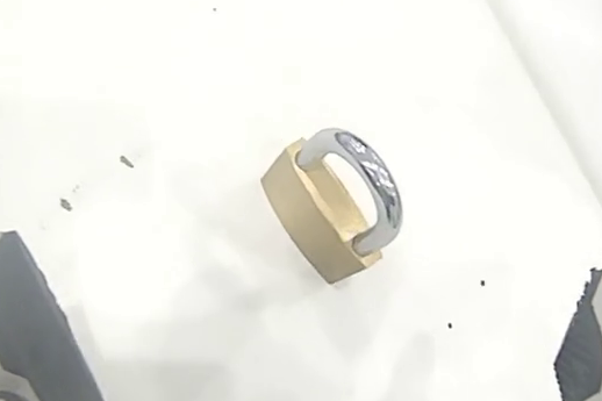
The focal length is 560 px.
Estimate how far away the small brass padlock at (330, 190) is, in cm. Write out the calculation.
Real size ≈ 4.2 cm
Edge pixels: (298, 141), (378, 261)
Apparent size = sqrt((378 - 298)^2 + (261 - 141)^2) = 144 px
Distance from the camera = focal length * real size / apparent size = 560 * 4.2 / 144 = 16.3 cm
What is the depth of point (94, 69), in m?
0.181
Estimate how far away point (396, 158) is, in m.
0.215
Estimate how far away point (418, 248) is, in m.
0.210
